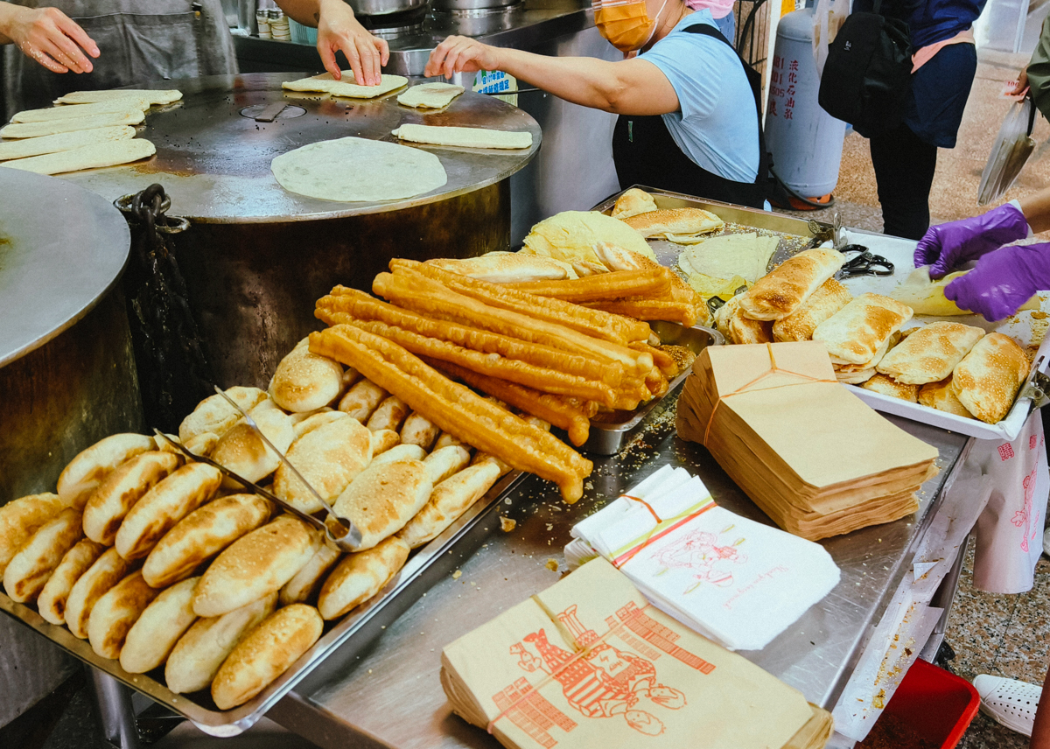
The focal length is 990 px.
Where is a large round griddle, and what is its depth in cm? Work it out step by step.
Position in the image: (247, 148)
Opposite edges: (66, 178), (536, 136)
Span in the image = √((536 − 66)² + (178 − 136)²) = 472 px
Physical span ≈ 74.3 cm
Depth = focal length × physical span / span in the image = 990 × 74.3 / 472 = 155.8 cm
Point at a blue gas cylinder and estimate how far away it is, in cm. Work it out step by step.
Position in the image: (801, 113)
Opposite edges: (788, 14), (812, 197)
Span in the image = √((812 − 788)² + (197 − 14)²) = 185 px
Physical span ≈ 63.4 cm
Depth = focal length × physical span / span in the image = 990 × 63.4 / 185 = 339.3 cm
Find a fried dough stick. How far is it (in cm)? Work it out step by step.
Position in the image: (463, 336)
Opposite edges: (320, 298), (623, 376)
Span in the image = √((623 − 320)² + (376 − 298)²) = 313 px
Physical span ≈ 35.3 cm
Depth = focal length × physical span / span in the image = 990 × 35.3 / 313 = 111.7 cm
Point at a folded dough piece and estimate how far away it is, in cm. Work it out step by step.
Position in the image: (464, 136)
Opposite edges: (390, 132), (531, 141)
Span in the image = √((531 − 390)² + (141 − 132)²) = 141 px
Physical span ≈ 22.8 cm
Depth = focal length × physical span / span in the image = 990 × 22.8 / 141 = 160.1 cm
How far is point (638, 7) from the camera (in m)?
1.85
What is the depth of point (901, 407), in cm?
121.1
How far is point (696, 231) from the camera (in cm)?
166.1
